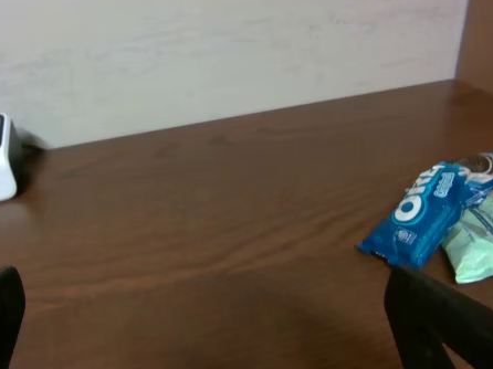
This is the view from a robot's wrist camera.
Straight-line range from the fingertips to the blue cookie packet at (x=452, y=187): 322 mm.
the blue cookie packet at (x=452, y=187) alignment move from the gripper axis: 227 mm right, 77 mm down.
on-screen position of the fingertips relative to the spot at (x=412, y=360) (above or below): Above.
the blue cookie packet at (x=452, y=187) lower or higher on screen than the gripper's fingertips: Higher.
